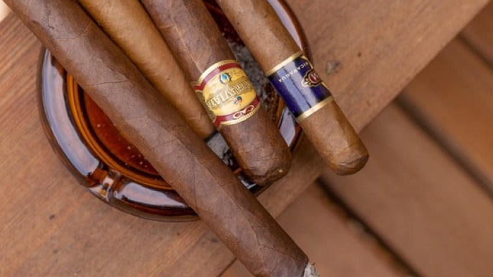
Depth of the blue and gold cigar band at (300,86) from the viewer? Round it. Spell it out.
thirty-six centimetres
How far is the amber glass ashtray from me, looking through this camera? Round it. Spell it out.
thirty-eight centimetres
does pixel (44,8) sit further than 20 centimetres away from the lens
yes
